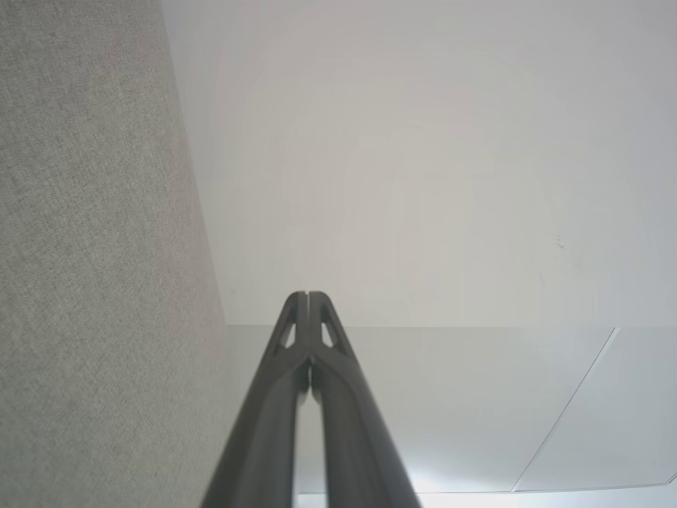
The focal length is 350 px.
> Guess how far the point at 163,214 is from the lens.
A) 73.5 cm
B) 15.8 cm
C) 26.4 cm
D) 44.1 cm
C
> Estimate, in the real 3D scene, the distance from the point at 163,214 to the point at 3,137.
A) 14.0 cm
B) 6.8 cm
A
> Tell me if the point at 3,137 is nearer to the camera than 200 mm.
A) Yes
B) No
A
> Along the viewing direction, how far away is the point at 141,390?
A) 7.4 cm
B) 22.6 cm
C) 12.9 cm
B
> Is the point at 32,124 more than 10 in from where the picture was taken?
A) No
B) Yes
A
